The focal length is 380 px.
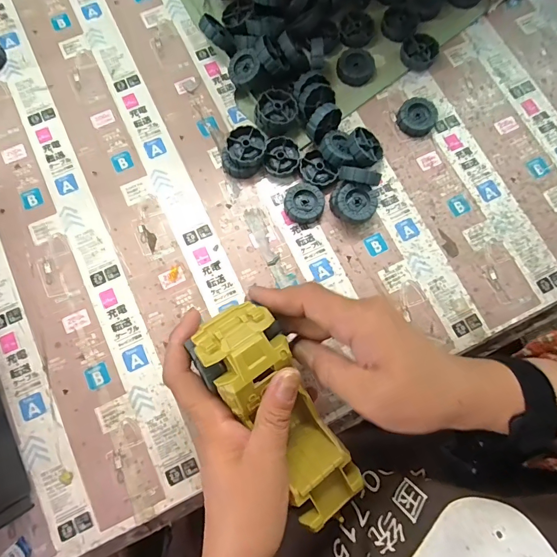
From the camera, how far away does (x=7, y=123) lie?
0.392 m

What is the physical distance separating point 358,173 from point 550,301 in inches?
8.58

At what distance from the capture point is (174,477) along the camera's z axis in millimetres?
325

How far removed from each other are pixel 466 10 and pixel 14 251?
542 mm

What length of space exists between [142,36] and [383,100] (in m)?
0.277

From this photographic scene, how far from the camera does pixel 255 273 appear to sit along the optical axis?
1.200 ft

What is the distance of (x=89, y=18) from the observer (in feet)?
1.392

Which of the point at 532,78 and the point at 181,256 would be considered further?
the point at 532,78

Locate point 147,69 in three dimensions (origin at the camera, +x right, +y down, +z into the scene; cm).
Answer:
(-14.3, -22.7, 40.9)

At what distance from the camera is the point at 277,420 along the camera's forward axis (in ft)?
0.800

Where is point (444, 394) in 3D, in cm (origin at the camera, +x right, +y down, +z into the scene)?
(9.8, 6.9, 22.8)

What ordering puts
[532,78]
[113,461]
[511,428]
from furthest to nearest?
[532,78] → [113,461] → [511,428]

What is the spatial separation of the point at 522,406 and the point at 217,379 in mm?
190

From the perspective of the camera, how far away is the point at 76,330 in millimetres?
350

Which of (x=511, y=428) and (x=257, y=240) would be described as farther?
(x=257, y=240)

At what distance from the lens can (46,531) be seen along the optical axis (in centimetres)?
31.6

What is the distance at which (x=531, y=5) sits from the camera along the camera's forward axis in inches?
16.97

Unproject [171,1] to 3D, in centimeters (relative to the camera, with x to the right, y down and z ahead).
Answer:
(-12.3, -31.8, 43.3)

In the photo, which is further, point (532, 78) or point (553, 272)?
point (532, 78)

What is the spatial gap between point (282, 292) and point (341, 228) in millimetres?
144

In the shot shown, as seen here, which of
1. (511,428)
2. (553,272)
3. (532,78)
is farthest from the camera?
(532,78)

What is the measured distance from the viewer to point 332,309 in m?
0.239

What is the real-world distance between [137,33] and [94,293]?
0.966 feet
